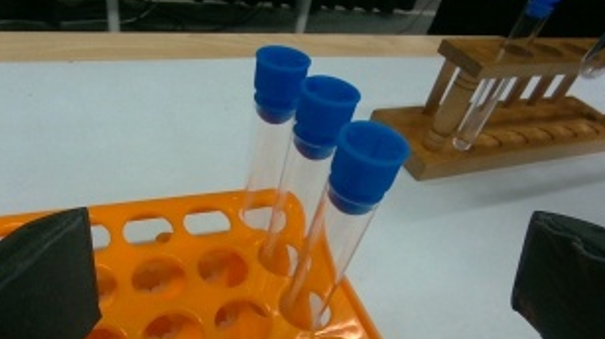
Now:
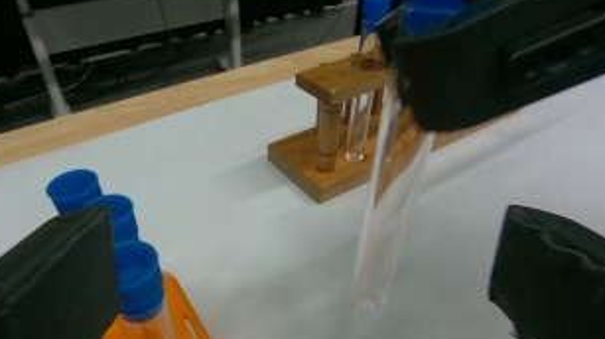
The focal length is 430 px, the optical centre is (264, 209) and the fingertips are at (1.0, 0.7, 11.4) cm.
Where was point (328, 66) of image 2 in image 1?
[473, 41]
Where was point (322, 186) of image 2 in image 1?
[427, 163]
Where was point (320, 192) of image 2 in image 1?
[423, 169]
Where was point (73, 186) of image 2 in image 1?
[287, 58]
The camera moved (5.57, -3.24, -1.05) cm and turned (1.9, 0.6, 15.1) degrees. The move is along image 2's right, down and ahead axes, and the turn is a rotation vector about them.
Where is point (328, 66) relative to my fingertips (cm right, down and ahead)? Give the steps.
Same point in image 1: (473, 41)
Lens distortion: small
With the camera's turn undone = (473, 41) rotated by (-1.9, -0.6, -15.1) degrees = (417, 11)
Shift in x = 417 - 328 = 89 px
Pixels from centre = 417 - 264 = 153 px
Depth = (focal length · move right - pixels from centre · move ahead) / shift = (430 · 5.57 - 153 · (-1.05)) / 89 = (2395.1 - (-160.65)) / 89 = 2555.75 / 89 = 28.7 cm
Right of the camera = (x - centre x) · depth / focal length = (328 - 264) · 28.7 / 430 = 4.3 cm
Down from the camera = (y - centre y) · depth / focal length = (66 - 209) · 28.7 / 430 = -9.5 cm
Offset = (right, down, depth) - fingertips = (4.3, -9.5, 28.7) - (1.0, 0.7, 11.4) = (3.3, -10.2, 17.3) cm
If I closed now, would that point be between the fingertips? no
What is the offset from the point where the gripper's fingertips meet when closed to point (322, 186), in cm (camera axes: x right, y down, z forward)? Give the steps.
Same point in image 1: (427, 163)
Lens distortion: small
With the camera's turn undone = (427, 163) rotated by (-1.9, -0.6, -15.1) degrees = (406, 137)
Shift in x = 406 - 322 = 84 px
Pixels from centre = 406 - 264 = 142 px
Depth = (focal length · move right - pixels from centre · move ahead) / shift = (430 · 5.57 - 142 · (-1.05)) / 84 = (2395.1 - (-149.1)) / 84 = 2544.2 / 84 = 30.3 cm
Right of the camera = (x - centre x) · depth / focal length = (322 - 264) · 30.3 / 430 = 4.1 cm
Down from the camera = (y - centre y) · depth / focal length = (186 - 209) · 30.3 / 430 = -1.6 cm
Offset = (right, down, depth) - fingertips = (4.1, -1.6, 30.3) - (1.0, 0.7, 11.4) = (3.1, -2.3, 18.9) cm
If I closed now, would that point be between the fingertips? no
